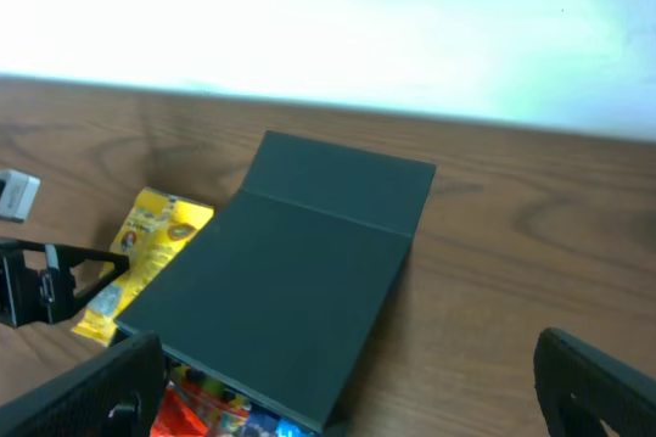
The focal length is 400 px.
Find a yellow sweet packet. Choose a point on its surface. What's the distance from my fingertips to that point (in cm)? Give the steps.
Where the fingertips would meet: at (342, 361), depth ≈ 9.5 cm
Yellow sweet packet: at (167, 218), depth ≈ 43.0 cm
Ahead = object depth − fingertip depth = 43.0 − 9.5 = 33.5 cm
Right of the fingertips ≈ -19.2 cm
Down from the fingertips ≈ -3.2 cm
Straight-line distance = √(ahead² + right² + down²) = √(33.5² + (-19.2)² + (-3.2)²) = 38.7 cm
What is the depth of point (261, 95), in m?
0.485
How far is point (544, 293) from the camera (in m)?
0.323
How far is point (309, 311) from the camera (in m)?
0.316
